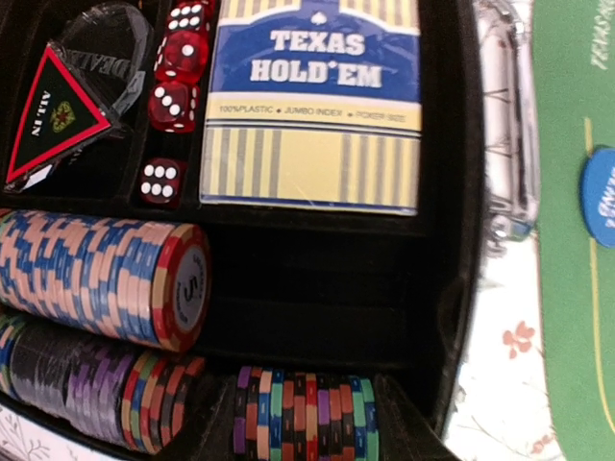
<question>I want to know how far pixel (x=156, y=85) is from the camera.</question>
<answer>approximately 4.0 inches</answer>
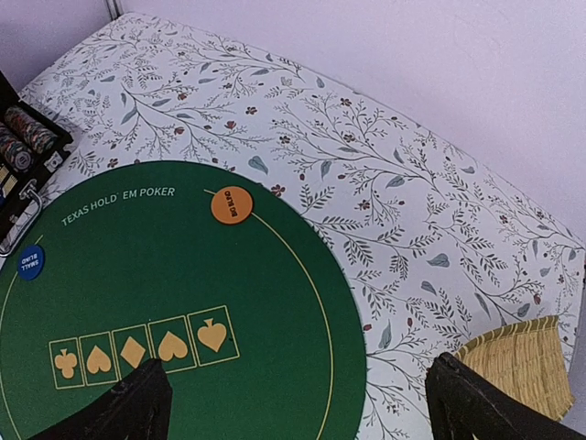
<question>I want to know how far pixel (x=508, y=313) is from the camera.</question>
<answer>approximately 12.8 inches</answer>
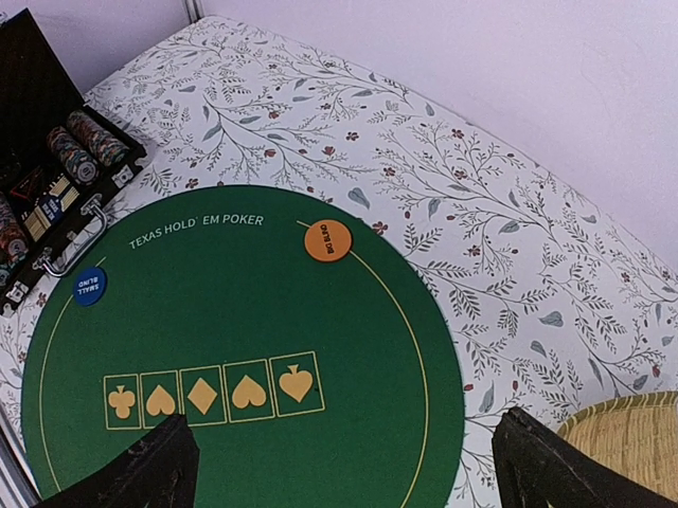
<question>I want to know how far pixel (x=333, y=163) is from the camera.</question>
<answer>approximately 16.9 inches</answer>
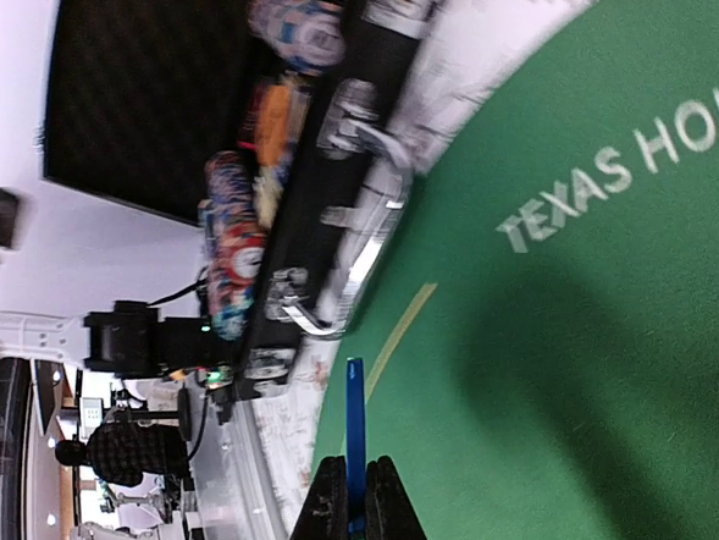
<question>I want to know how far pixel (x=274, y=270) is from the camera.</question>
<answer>approximately 8.0 inches</answer>
